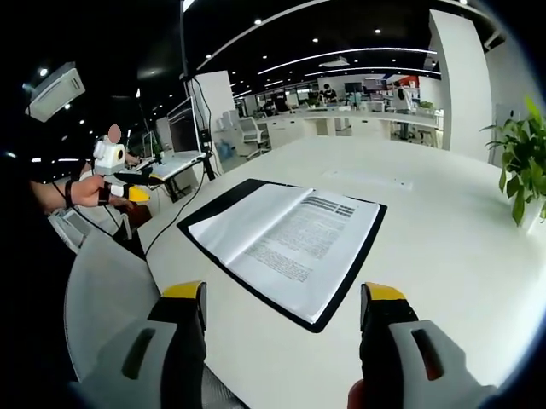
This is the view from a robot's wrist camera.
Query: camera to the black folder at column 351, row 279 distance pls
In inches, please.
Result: 9.3 inches
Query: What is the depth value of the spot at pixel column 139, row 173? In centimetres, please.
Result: 33.4 centimetres
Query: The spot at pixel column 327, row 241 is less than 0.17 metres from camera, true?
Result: no
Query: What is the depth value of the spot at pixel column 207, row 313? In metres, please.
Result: 0.227 metres
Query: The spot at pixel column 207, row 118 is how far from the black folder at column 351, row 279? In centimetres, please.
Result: 469.3 centimetres
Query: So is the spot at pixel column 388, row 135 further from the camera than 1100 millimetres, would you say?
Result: yes
